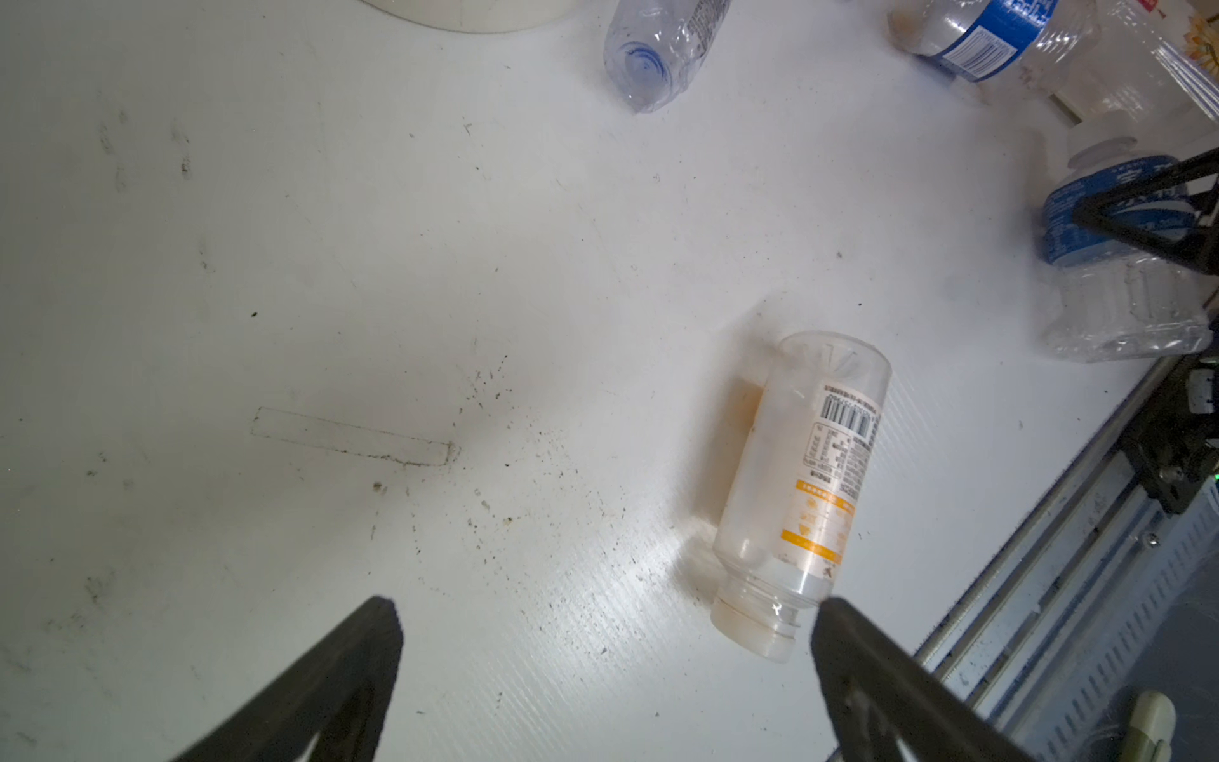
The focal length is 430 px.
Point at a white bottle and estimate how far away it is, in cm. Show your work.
Location: (789, 512)
Endpoints: (746, 647), (847, 337)
Size in pixels = √((847 - 746)² + (647 - 337)²) = 326 px
Actual size ≈ 14.4 cm
Depth = focal length · actual size / size in pixels = 430 · 14.4 / 326 = 19.0 cm
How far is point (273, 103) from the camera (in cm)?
20.0
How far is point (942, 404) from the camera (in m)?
0.285
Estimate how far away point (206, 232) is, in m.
0.189
